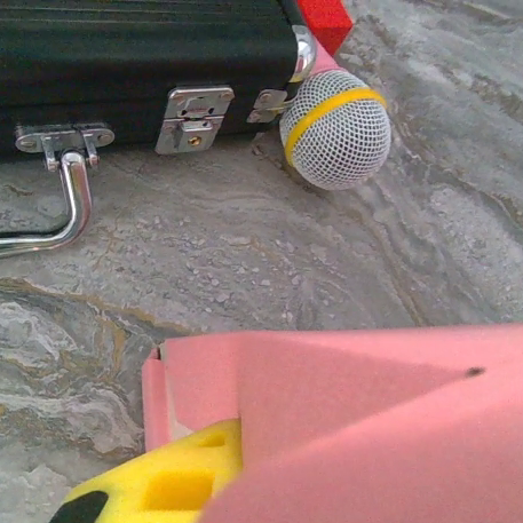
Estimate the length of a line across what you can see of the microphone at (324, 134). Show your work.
Actual size ≈ 4.8 cm
Opposite edges: (295, 169), (366, 85)
Size in pixels = √((366 - 295)² + (169 - 85)²) = 110 px
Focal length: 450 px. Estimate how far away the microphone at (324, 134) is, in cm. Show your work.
Depth = focal length × actual size / size in pixels = 450 × 4.8 / 110 = 19.6 cm
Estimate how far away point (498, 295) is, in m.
0.256
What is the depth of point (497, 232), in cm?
27.3
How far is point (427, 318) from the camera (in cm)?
23.3
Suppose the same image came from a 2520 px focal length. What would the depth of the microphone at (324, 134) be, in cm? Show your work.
Depth = focal length × actual size / size in pixels = 2520 × 4.8 / 110 = 110.0 cm
